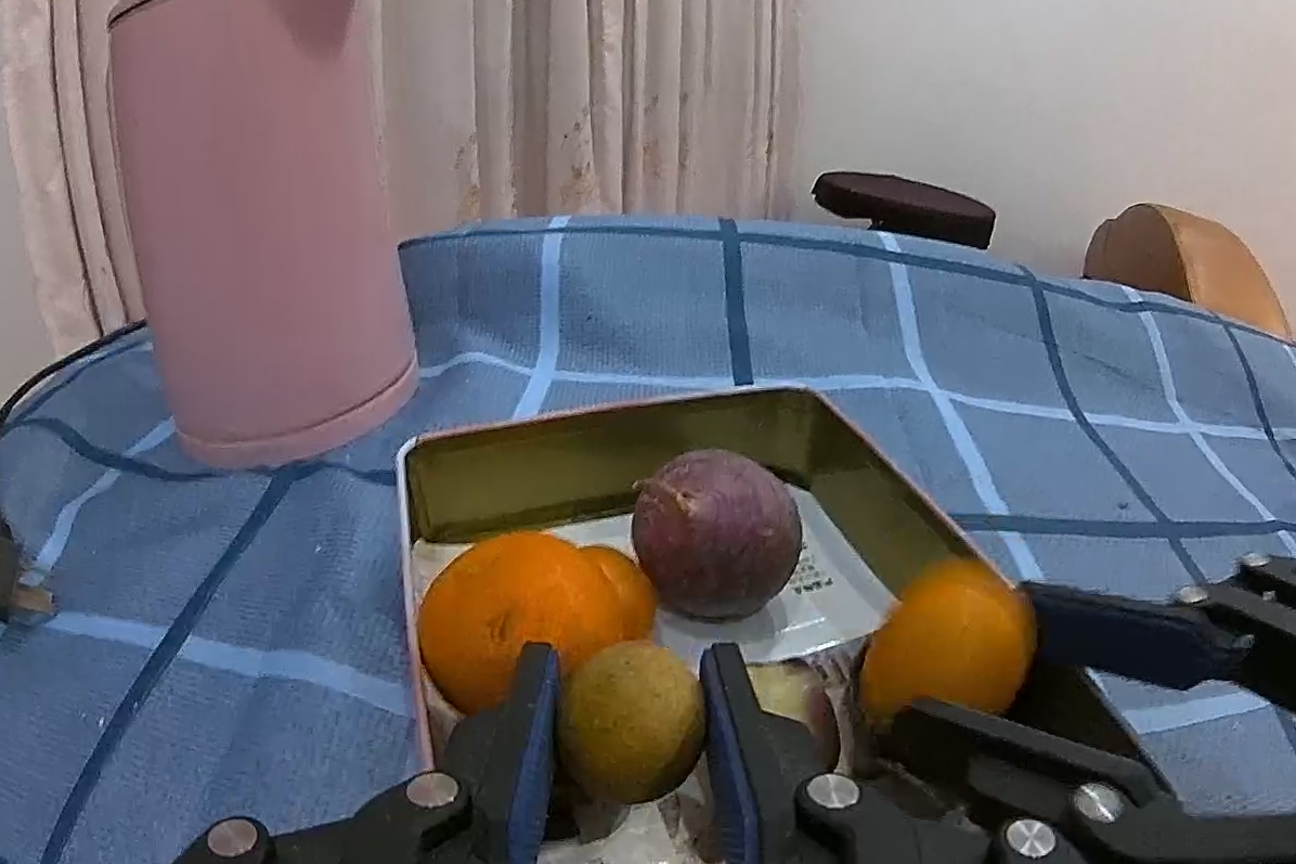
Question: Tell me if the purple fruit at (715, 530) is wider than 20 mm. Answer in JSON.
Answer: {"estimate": true}

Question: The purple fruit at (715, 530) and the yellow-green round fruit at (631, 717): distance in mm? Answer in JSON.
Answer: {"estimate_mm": 86}

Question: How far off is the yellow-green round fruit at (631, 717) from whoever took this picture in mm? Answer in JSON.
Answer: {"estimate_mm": 101}

